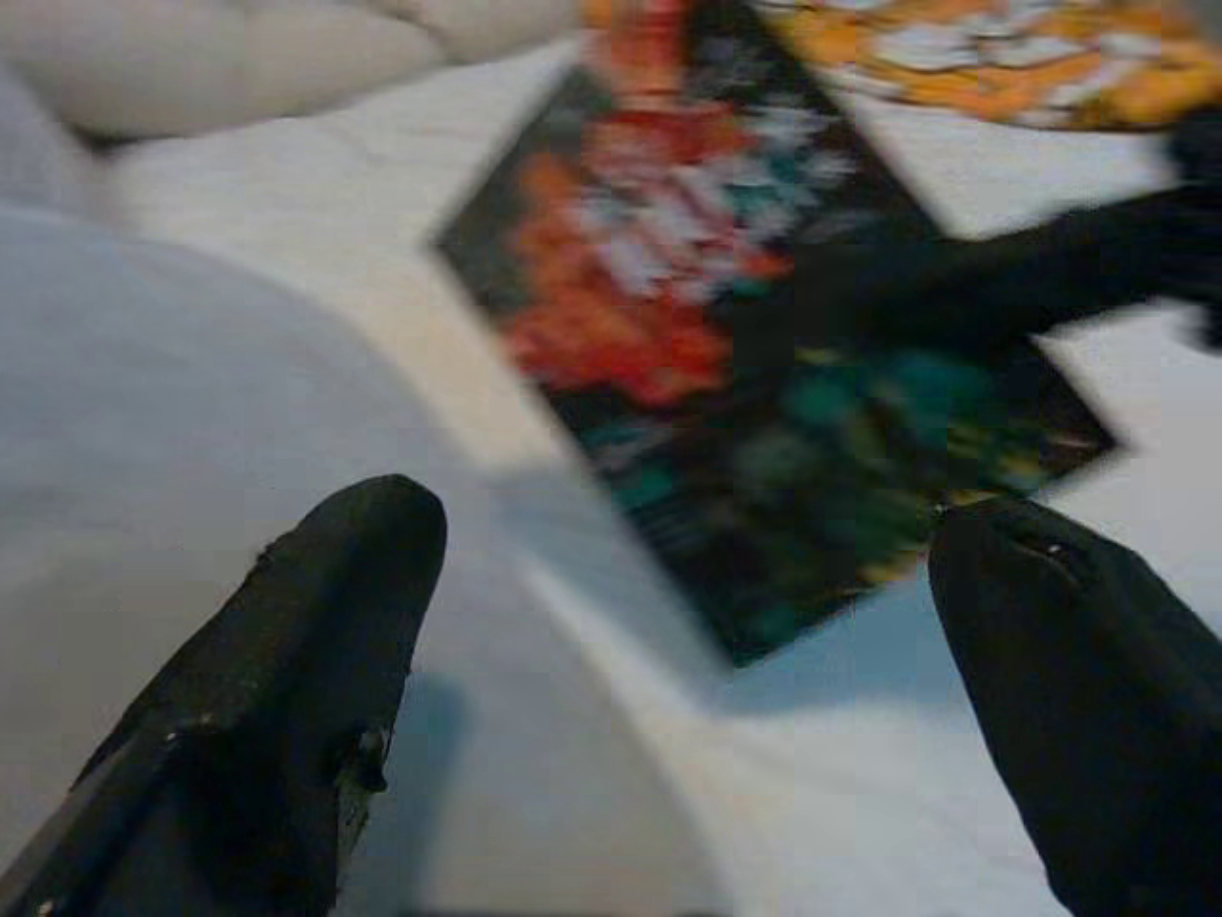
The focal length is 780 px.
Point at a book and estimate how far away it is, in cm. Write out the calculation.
Pixel: (625, 249)
Endpoints: (578, 443), (913, 199)
Apparent size = sqrt((913 - 578)^2 + (443 - 199)^2) = 414 px
Real size ≈ 14.4 cm
Depth = focal length * real size / apparent size = 780 * 14.4 / 414 = 27.1 cm
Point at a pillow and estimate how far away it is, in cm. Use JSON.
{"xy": [125, 67], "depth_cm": 84.6}
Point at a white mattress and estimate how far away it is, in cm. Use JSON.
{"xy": [846, 797], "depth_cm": 26.7}
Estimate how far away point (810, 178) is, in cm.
24.6
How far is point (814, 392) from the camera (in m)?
0.26
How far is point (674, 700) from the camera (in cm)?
29.6
